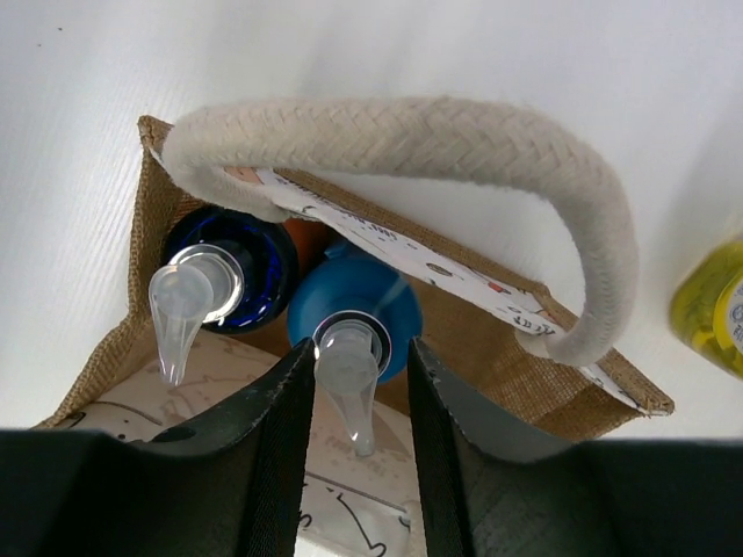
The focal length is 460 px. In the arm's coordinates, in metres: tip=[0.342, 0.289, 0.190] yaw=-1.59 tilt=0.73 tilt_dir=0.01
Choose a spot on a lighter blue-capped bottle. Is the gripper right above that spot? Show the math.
Lighter blue-capped bottle: at (354, 304)
Where the gripper would land: (360, 344)
Error right in the picture ≈ -0.003 m
Error up in the picture ≈ 0.010 m
Picture right, in the arm's axes = (cos(yaw), sin(yaw)) = (cos(-1.59), sin(-1.59)) = (-0.019, -1.000)
Picture up, in the arm's axes = (-sin(yaw), cos(yaw)) = (1.000, -0.019)
Move = error right × picture right + error up × picture up = -0.003 × (-0.019, -1.000) + 0.010 × (1.000, -0.019) = (0.010, 0.003) m
New position = tip + move = (0.342, 0.289) + (0.010, 0.003) = (0.352, 0.292) m
Length of the move = √(0.010² + 0.003²) = 0.010 m
Lined up (within 0.02 m)? 0.010 < 0.02, so yes
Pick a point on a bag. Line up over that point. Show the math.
Bag: at (578, 403)
Where the gripper would land: (360, 344)
Error right in the picture ≈ 0.091 m
Error up in the picture ≈ -0.034 m
Picture right, in the arm's axes = (cos(yaw), sin(yaw)) = (cos(-1.59), sin(-1.59)) = (-0.019, -1.000)
Picture up, in the arm's axes = (-sin(yaw), cos(yaw)) = (1.000, -0.019)
Move = error right × picture right + error up × picture up = 0.091 × (-0.019, -1.000) + (-0.034) × (1.000, -0.019) = (-0.036, -0.090) m
New position = tip + move = (0.342, 0.289) + (-0.036, -0.090) = (0.306, 0.199) m
Length of the move = √((-0.036)² + (-0.090)²) = 0.097 m
Lined up already (within 0.02 m)? 0.097 ≥ 0.02, so no
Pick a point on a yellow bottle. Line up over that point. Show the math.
Yellow bottle: at (708, 302)
Where the gripper would land: (360, 344)
Error right in the picture ≈ 0.217 m
Error up in the picture ≈ -0.009 m (measured in the arm's xy plane; from this camera angle, the point appears above the landing spot)
Picture right, in the arm's axes = (cos(yaw), sin(yaw)) = (cos(-1.59), sin(-1.59)) = (-0.019, -1.000)
Picture up, in the arm's axes = (-sin(yaw), cos(yaw)) = (1.000, -0.019)
Move = error right × picture right + error up × picture up = 0.217 × (-0.019, -1.000) + (-0.009) × (1.000, -0.019) = (-0.013, -0.217) m
New position = tip + move = (0.342, 0.289) + (-0.013, -0.217) = (0.329, 0.072) m
Length of the move = √((-0.013)² + (-0.217)²) = 0.217 m
Lined up already (within 0.02 m)? 0.217 ≥ 0.02, so no
